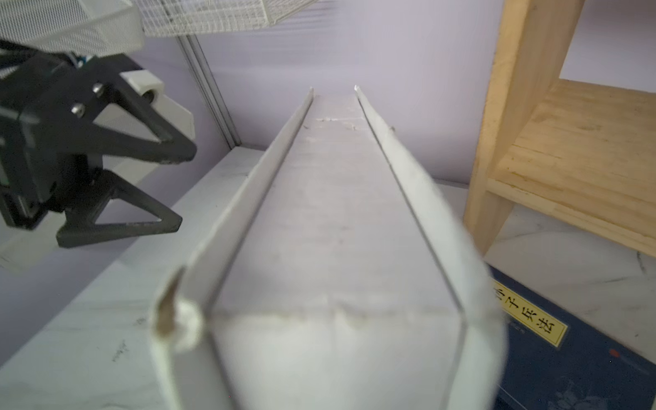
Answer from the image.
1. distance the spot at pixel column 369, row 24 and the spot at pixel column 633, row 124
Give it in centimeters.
35.5 centimeters
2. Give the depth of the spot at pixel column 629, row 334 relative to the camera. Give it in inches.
12.9 inches
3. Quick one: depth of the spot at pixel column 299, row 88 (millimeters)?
597 millimeters
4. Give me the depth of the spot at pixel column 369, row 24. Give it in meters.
0.439 meters
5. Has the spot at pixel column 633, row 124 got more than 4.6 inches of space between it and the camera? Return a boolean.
True
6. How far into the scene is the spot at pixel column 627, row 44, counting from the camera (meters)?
0.314 meters
